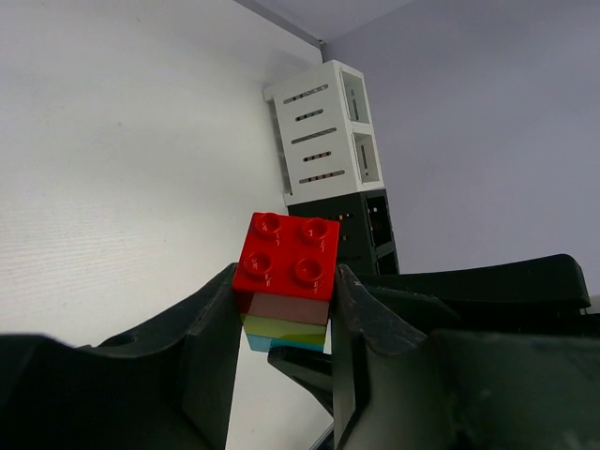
Query: For pixel x=391, y=54 and pixel x=575, y=208, which is farther from the camera?
Options: pixel x=391, y=54 | pixel x=575, y=208
Result: pixel x=391, y=54
Query: Q: distance between pixel x=527, y=56 and pixel x=575, y=208?
Options: 268 mm | 134 mm | 534 mm
Result: 268 mm
Query: Along the viewing direction, how far away is pixel x=204, y=349?
Options: 182 mm | 88 mm
Result: 88 mm
Query: Give the depth of pixel x=527, y=56 relative to the camera.
Options: 612 mm | 309 mm
Result: 612 mm
Query: How far does the camera sit from pixel x=291, y=389?
Options: 542 mm | 318 mm
Result: 542 mm
Query: How far is pixel x=99, y=311 from where the picture was taken?
Options: 331 mm | 180 mm
Result: 331 mm
